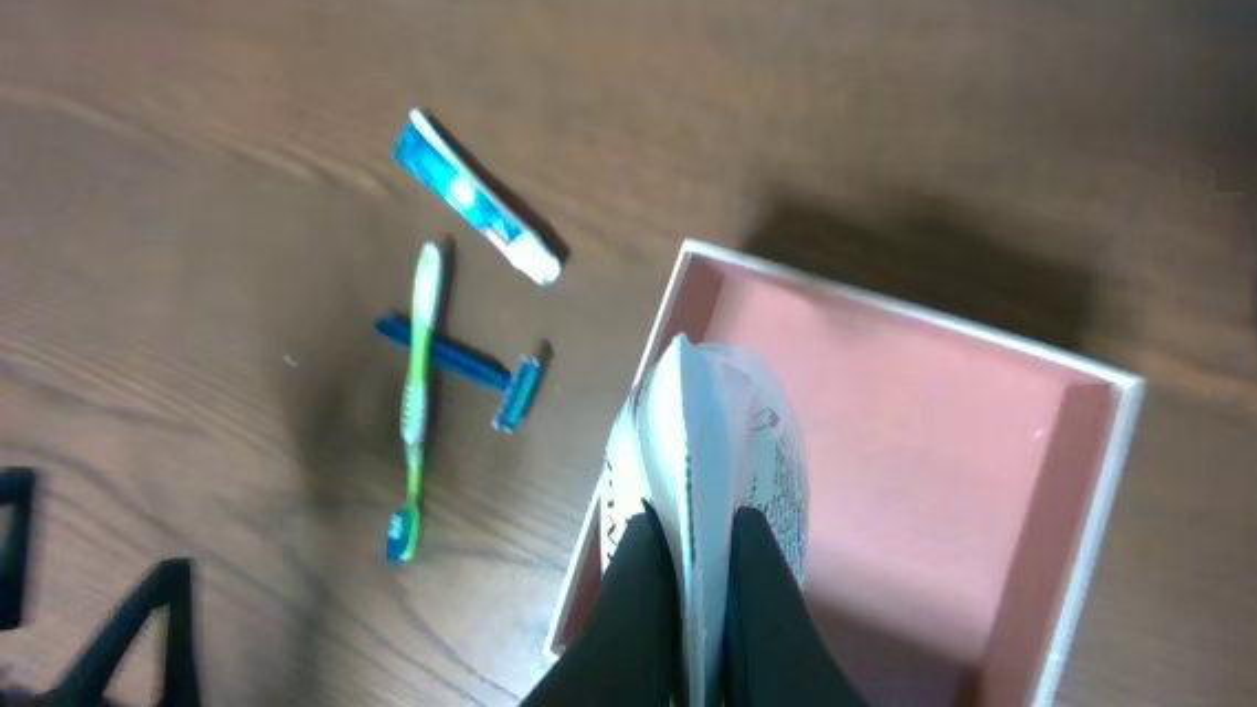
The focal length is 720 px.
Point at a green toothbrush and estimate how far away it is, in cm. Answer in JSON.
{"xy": [405, 522], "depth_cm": 41.4}
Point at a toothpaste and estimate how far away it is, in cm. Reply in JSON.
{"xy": [425, 153], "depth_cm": 44.2}
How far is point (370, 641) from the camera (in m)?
0.423
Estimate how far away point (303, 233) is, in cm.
46.9
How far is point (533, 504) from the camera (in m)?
0.412
